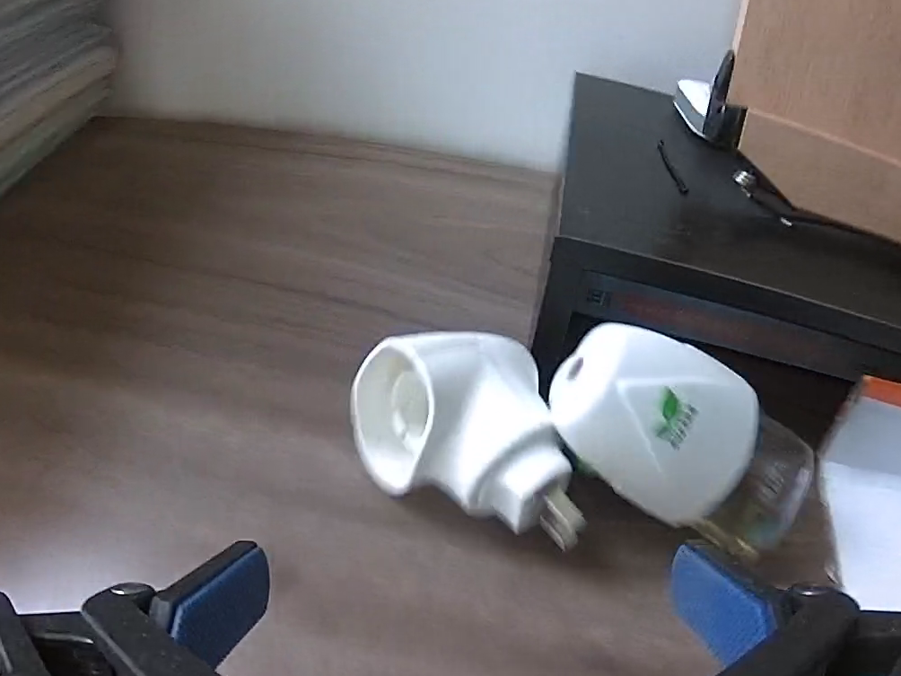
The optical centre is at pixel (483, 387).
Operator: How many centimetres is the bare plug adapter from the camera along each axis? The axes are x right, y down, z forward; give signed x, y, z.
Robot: [-0.7, 0.9, 20.1]
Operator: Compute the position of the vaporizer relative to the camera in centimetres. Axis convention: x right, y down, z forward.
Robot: [5.4, 1.2, 19.4]
